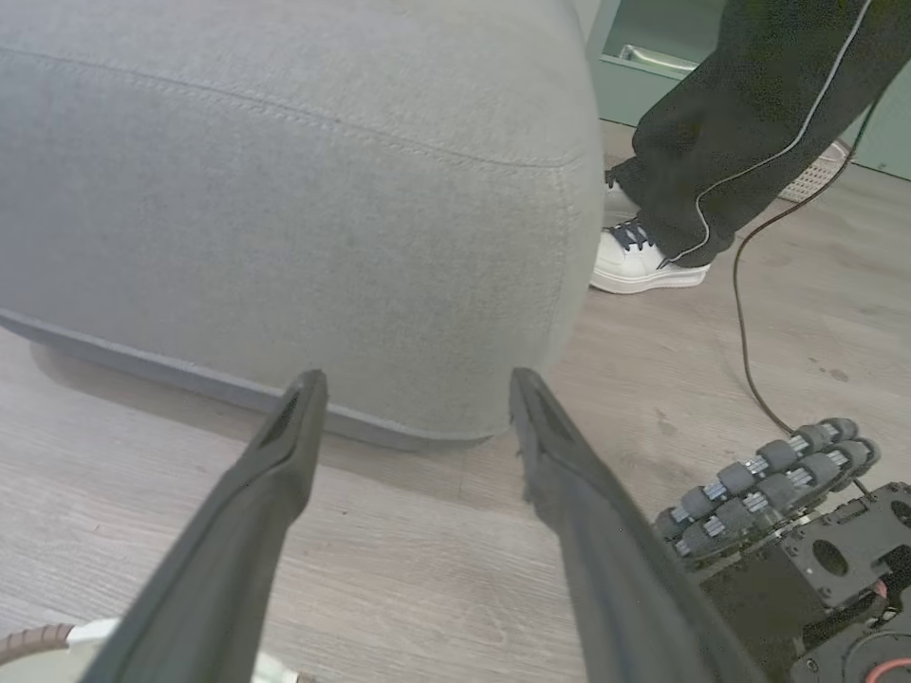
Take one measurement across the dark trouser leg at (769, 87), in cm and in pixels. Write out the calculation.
Physical size ≈ 19.5 cm
Endpoints: (718, 36), (828, 145)
Apparent size = √((828 − 718)² + (145 − 36)²) = 155 px
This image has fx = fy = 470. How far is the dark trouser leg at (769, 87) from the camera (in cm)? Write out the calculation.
Distance from the camera = focal length × physical size ÷ apparent size = 470 × 19.5 ÷ 155 = 59.1 cm
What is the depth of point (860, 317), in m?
0.866
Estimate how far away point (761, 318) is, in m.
0.804
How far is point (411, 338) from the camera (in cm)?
30.6
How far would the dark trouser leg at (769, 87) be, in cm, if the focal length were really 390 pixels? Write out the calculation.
Distance from the camera = focal length × physical size ÷ apparent size = 390 × 19.5 ÷ 155 = 49.1 cm
